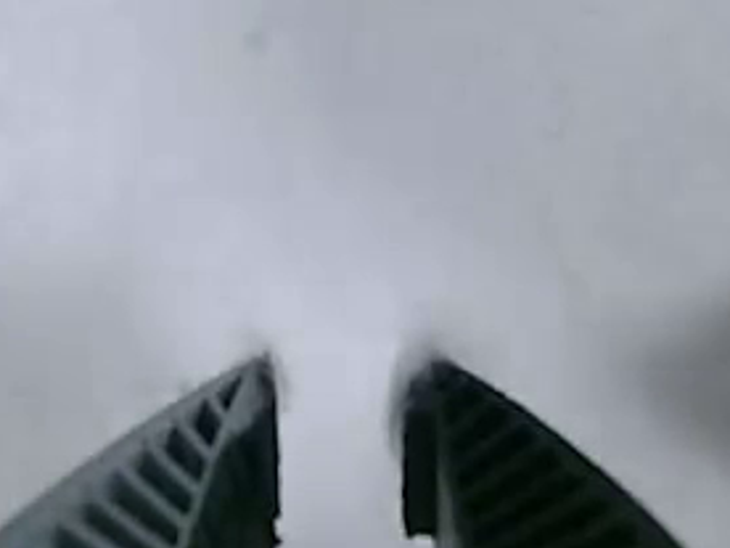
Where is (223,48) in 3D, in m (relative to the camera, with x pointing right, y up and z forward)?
(-0.026, 0.042, 0.219)

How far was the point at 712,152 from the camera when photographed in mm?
220

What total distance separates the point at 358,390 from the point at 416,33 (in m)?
0.067

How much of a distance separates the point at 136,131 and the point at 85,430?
0.053 metres

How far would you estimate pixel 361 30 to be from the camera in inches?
8.73

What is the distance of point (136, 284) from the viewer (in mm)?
208

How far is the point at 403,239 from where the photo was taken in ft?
0.699

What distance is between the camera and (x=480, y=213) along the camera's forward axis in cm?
21.5

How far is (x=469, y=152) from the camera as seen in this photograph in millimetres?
217

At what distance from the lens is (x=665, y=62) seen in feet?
0.731

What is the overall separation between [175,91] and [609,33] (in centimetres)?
8.2

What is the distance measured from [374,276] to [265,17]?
0.053m

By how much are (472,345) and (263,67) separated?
63mm

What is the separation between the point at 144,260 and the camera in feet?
0.687

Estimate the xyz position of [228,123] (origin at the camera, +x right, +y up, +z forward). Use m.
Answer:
(-0.025, 0.027, 0.216)

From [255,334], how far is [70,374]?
0.104ft

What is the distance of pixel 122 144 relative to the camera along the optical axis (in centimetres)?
21.4

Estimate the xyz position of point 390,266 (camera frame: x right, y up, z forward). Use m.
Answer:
(0.004, 0.001, 0.212)
